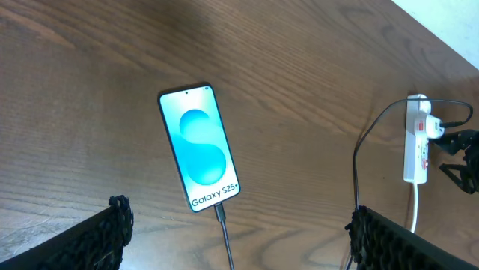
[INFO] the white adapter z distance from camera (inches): 20.3
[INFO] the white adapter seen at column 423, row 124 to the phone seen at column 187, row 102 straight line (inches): 19.8
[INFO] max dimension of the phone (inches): 6.3
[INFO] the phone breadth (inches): 2.9
